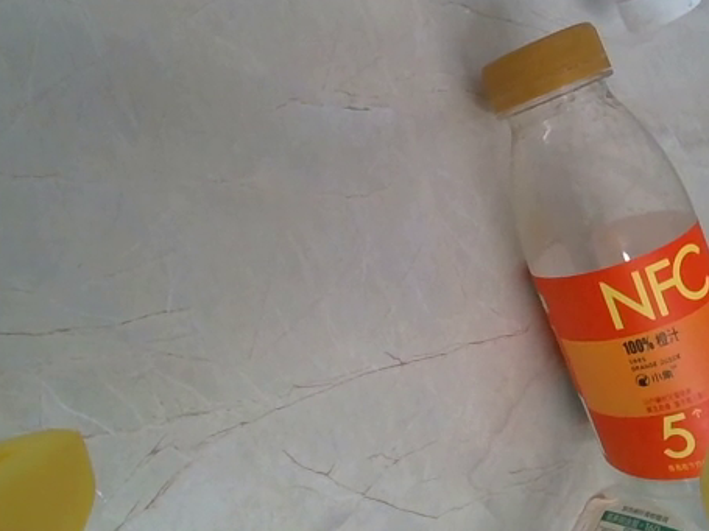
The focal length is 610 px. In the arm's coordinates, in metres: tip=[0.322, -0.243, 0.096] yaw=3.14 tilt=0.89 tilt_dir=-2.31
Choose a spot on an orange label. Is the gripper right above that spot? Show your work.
Orange label: at (644, 326)
Going straight down, the gripper lands at: (201, 413)
Offset right in the picture ~ 0.118 m
Offset up in the picture ~ 0.020 m
Picture right, in the arm's axes = (cos(yaw), sin(yaw)) = (cos(3.14), sin(3.14)) = (-1.000, 0.002)
Picture up, in the arm's axes = (-sin(yaw), cos(yaw)) = (-0.002, -1.000)
Move = offset right * picture right + offset up * picture up = 0.118 * (-1.000, 0.002) + 0.020 * (-0.002, -1.000) = (-0.118, -0.020) m
Target = tip + move = (0.322, -0.243) + (-0.118, -0.020) = (0.204, -0.263) m
Length of the move = sqrt((-0.118)**2 + (-0.020)**2) = 0.120 m
Lined up (within 0.02 m)? 0.120 >= 0.02, so no
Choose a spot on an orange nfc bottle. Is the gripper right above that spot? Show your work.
Orange nfc bottle: at (610, 232)
Going straight down, the gripper lands at: (201, 413)
Offset right in the picture ~ 0.114 m
Offset up in the picture ~ 0.049 m
Picture right, in the arm's axes = (cos(yaw), sin(yaw)) = (cos(3.14), sin(3.14)) = (-1.000, 0.002)
Picture up, in the arm's axes = (-sin(yaw), cos(yaw)) = (-0.002, -1.000)
Move = offset right * picture right + offset up * picture up = 0.114 * (-1.000, 0.002) + 0.049 * (-0.002, -1.000) = (-0.114, -0.049) m
Target = tip + move = (0.322, -0.243) + (-0.114, -0.049) = (0.208, -0.292) m
Length of the move = sqrt((-0.114)**2 + (-0.049)**2) = 0.124 m
Lined up (within 0.02 m)? 0.124 >= 0.02, so no
